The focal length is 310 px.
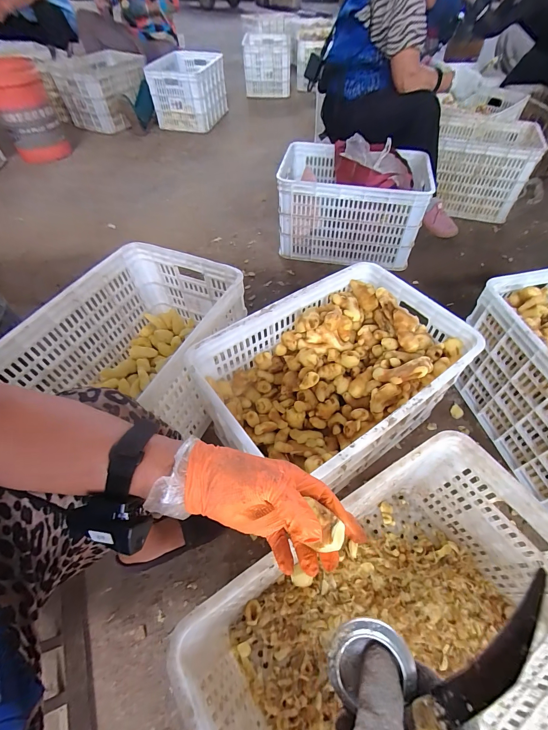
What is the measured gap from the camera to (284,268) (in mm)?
1277

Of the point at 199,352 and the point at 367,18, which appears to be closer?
the point at 199,352

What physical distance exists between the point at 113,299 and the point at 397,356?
747mm

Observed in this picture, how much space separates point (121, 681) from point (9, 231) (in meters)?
1.958

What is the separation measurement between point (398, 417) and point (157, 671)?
2.111 ft

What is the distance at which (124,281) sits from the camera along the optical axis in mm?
894

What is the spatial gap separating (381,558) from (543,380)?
50.8 centimetres

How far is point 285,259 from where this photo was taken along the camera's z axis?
1330 millimetres

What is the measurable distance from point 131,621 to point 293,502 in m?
0.580

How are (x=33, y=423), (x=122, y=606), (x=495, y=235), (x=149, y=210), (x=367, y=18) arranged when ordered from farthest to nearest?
(x=149, y=210)
(x=495, y=235)
(x=367, y=18)
(x=122, y=606)
(x=33, y=423)

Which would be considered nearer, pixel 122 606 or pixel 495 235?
pixel 122 606

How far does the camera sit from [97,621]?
1.891 ft

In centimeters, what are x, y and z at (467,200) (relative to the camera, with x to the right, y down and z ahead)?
(91.1, -75.3, 147.3)

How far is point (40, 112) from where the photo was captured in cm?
185.1

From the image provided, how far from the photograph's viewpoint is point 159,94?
223.2 centimetres

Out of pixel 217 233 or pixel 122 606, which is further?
pixel 217 233

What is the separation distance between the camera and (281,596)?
1.811 feet

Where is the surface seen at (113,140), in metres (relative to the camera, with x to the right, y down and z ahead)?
(-1.055, -1.465, 2.300)

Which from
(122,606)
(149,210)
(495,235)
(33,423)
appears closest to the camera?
(33,423)

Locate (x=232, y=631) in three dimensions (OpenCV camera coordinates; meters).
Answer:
(-0.077, 0.514, 0.541)

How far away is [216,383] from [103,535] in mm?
445

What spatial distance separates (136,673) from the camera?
1.722 ft

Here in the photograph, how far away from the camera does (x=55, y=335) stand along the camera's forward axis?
0.754m
